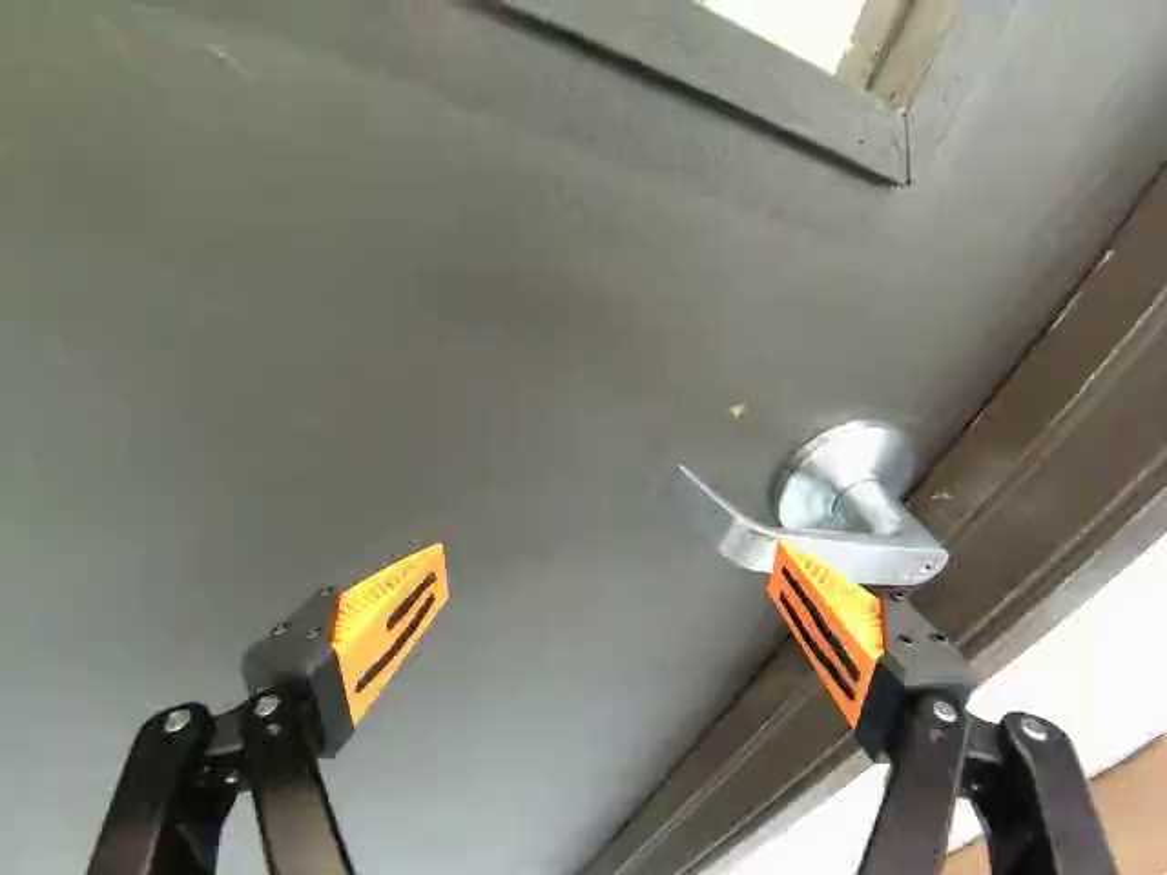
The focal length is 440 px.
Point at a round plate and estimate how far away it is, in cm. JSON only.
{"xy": [857, 451], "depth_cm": 24.8}
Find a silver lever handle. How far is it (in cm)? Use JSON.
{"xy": [841, 511], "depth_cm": 25.2}
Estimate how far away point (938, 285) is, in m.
0.208
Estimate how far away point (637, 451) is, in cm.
22.9
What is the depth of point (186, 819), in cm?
8.8
